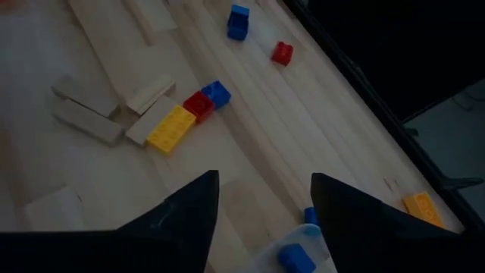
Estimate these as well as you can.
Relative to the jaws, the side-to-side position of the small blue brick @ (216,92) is 2 inches left.
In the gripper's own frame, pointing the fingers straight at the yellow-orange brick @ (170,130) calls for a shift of 4 inches left and 2 inches down.
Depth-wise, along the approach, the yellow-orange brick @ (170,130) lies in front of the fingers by 8 inches.
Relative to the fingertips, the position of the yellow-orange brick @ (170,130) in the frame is higher.
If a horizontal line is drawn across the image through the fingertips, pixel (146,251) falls below it.
